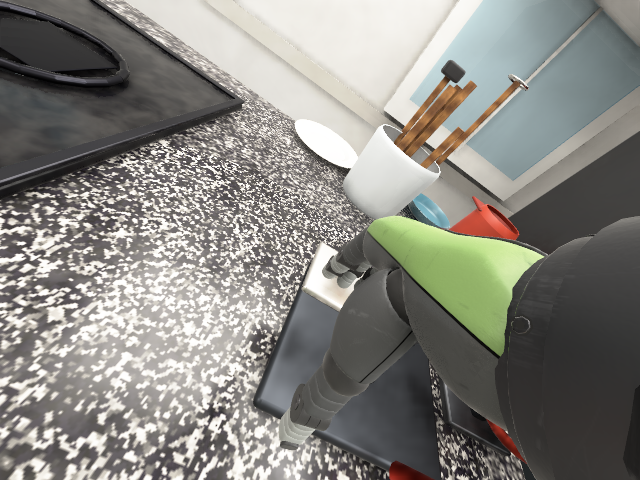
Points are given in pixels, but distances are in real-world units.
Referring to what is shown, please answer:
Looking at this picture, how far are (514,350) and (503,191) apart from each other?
1587 millimetres

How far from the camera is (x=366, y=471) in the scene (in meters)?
0.290

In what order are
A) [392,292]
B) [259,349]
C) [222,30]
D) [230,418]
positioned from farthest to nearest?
1. [222,30]
2. [259,349]
3. [230,418]
4. [392,292]

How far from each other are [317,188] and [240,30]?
1.135 meters

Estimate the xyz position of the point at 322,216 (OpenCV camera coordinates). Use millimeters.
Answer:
(6, -57, 572)

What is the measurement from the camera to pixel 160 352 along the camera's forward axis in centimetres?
26.1

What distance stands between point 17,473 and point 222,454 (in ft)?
0.481

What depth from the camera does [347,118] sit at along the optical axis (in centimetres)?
131.4

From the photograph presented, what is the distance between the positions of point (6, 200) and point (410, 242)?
1.450ft

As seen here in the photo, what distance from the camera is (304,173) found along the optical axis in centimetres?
65.4

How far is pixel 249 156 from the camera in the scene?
22.56 inches

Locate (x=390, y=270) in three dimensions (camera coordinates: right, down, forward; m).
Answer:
(0.028, 0.012, 0.095)

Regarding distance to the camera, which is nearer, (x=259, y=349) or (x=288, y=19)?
(x=259, y=349)

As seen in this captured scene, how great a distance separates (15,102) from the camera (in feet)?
1.102

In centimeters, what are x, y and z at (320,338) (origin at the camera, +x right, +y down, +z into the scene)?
(0.1, 14.5, 34.9)

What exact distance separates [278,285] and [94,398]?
9.15 inches

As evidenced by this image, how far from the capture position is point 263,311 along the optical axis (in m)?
0.350

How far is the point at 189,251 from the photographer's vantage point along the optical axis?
349 millimetres

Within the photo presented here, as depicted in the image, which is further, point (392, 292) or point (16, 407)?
point (16, 407)

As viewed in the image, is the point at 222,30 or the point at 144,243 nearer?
the point at 144,243

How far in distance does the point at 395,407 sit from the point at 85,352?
37.9 centimetres

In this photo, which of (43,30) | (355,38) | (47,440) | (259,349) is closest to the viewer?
(47,440)

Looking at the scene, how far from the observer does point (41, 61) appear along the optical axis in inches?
15.45
